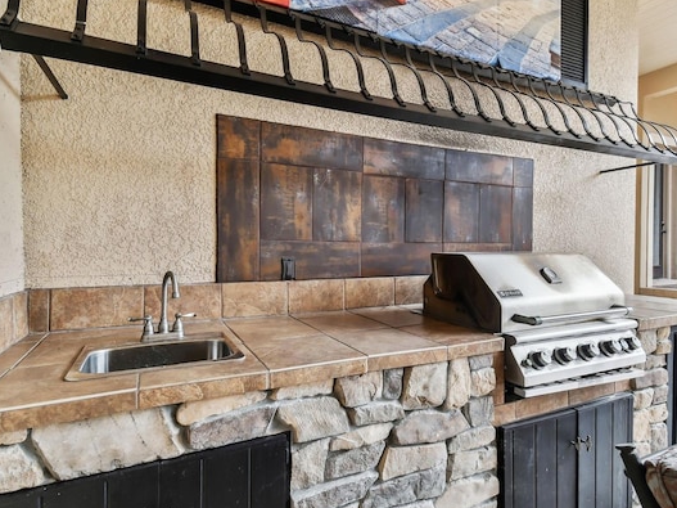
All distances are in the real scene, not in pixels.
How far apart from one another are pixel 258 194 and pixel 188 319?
67 cm

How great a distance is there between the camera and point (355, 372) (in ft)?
3.85

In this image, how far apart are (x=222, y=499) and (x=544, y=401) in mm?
1365

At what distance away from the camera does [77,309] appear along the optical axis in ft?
4.70

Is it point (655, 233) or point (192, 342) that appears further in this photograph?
point (655, 233)

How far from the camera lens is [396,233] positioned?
7.11 feet

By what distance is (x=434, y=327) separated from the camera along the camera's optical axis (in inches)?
66.1

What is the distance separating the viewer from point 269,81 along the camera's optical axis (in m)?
1.10

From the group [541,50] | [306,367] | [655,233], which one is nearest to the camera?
[306,367]

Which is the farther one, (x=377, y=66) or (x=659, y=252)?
(x=659, y=252)

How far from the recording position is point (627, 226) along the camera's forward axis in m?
3.07

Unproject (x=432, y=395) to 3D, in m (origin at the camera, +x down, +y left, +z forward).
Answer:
(0.51, -0.33, 1.34)

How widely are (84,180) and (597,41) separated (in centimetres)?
365

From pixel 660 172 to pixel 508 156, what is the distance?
3190 millimetres

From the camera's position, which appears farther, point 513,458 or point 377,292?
point 377,292

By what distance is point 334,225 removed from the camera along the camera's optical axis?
6.50ft

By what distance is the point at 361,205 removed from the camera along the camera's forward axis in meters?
2.05

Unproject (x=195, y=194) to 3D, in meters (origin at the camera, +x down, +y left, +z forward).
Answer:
(-0.27, 0.67, 1.66)

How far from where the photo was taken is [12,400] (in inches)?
31.5

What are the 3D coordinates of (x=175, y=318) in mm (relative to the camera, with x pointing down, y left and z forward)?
(278, 711, 1543)

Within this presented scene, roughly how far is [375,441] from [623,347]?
136 centimetres

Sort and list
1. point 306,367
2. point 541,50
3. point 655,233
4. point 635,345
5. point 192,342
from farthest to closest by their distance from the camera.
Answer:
1. point 655,233
2. point 541,50
3. point 635,345
4. point 192,342
5. point 306,367

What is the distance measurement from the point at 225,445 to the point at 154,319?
77 cm
